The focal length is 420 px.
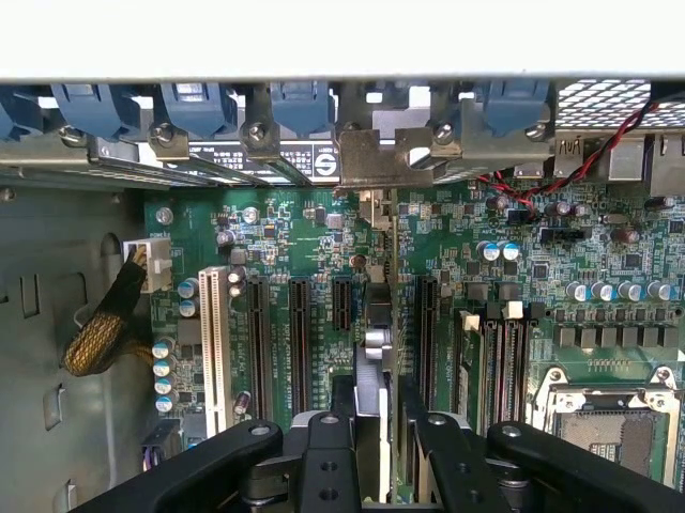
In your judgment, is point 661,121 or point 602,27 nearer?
point 602,27

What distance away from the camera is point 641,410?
213 millimetres

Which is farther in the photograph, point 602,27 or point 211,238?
point 211,238

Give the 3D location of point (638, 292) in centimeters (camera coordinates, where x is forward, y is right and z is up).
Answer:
(20.3, 14.5, -1.5)

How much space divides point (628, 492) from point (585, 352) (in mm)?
155

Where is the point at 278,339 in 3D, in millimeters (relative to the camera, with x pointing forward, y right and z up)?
(210, -31, -39)

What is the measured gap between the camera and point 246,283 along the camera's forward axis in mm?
203

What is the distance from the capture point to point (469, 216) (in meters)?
0.203

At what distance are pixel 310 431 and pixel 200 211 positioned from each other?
0.135 metres

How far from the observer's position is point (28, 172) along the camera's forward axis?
102 millimetres

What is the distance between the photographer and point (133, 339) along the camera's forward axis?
19.9cm

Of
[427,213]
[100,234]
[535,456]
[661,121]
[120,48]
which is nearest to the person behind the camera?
[120,48]

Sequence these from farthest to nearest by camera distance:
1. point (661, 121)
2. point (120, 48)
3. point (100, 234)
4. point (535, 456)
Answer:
1. point (100, 234)
2. point (661, 121)
3. point (535, 456)
4. point (120, 48)

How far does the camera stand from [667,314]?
0.209 metres

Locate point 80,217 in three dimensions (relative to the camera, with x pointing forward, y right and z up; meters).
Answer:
(0.166, -0.104, 0.018)

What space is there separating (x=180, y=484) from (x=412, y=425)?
57mm

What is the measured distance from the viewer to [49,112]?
89 mm

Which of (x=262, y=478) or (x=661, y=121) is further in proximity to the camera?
(x=661, y=121)

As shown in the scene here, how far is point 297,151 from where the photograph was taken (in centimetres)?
20.2

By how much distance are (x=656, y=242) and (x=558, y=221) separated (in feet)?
0.171

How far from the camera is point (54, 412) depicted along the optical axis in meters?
0.151

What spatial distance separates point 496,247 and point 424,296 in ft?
0.134
